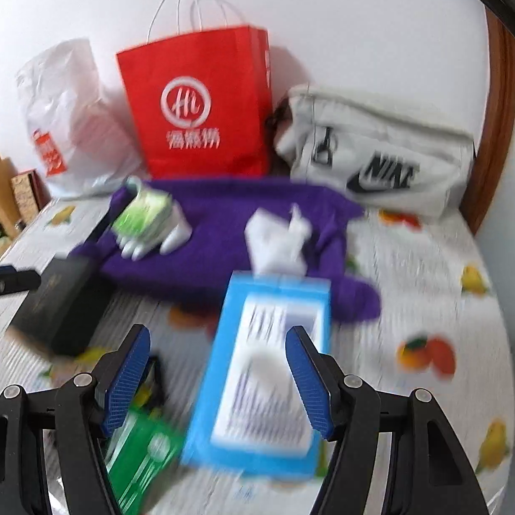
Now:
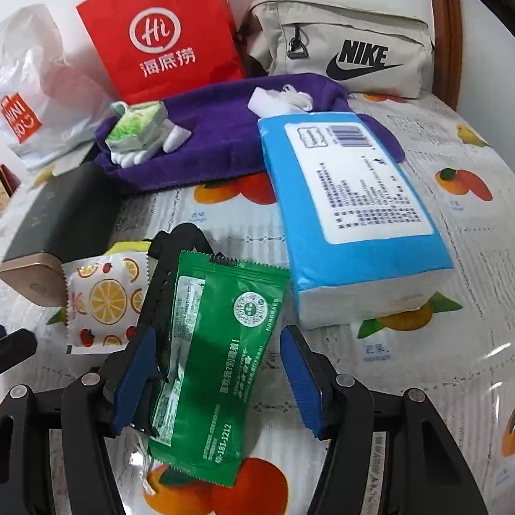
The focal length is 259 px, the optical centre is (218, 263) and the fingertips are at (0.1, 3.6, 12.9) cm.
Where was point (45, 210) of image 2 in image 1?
[45, 297]
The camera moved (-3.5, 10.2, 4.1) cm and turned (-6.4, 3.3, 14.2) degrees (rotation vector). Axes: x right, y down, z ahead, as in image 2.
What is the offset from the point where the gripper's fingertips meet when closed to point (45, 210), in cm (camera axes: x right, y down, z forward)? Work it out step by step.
Same point in image 1: (45, 297)
Lens distortion: too large to triangulate
Estimated depth ≈ 18.4 cm
Right of the camera ≈ -15.0 cm
Down from the camera ≈ -4.6 cm
Offset = (right, down, depth) - fingertips = (-15.0, -4.6, 18.4) - (0.1, 3.6, 12.9) = (-15.1, -8.2, 5.5) cm
Between the fingers? no
